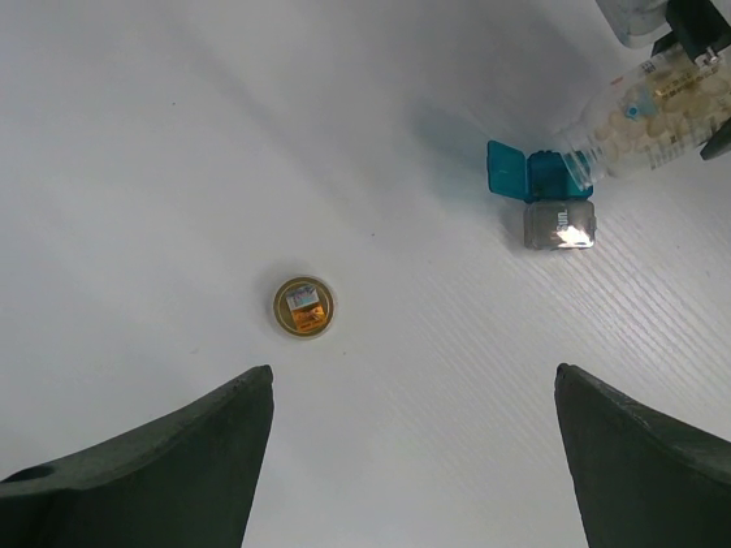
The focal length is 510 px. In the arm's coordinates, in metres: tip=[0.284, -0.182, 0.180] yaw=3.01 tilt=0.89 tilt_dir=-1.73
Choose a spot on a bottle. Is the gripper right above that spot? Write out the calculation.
Bottle: at (669, 104)
Going straight down, the gripper lands at: (408, 347)
Gap right in the image ≈ 0.124 m
Gap up in the image ≈ 0.118 m
Image right, in the arm's axes = (cos(yaw), sin(yaw)) = (cos(3.01), sin(3.01)) = (-0.991, 0.131)
Image up, in the arm's axes = (-sin(yaw), cos(yaw)) = (-0.131, -0.991)
Move = gap right × image right + gap up × image up = 0.124 × (-0.991, 0.131) + 0.118 × (-0.131, -0.991) = (-0.138, -0.101) m
New position = tip + move = (0.284, -0.182) + (-0.138, -0.101) = (0.146, -0.283) m
Length of the move = √((-0.138)² + (-0.101)²) = 0.171 m
Lined up (within 0.02 m)? 0.171 ≥ 0.02, so no
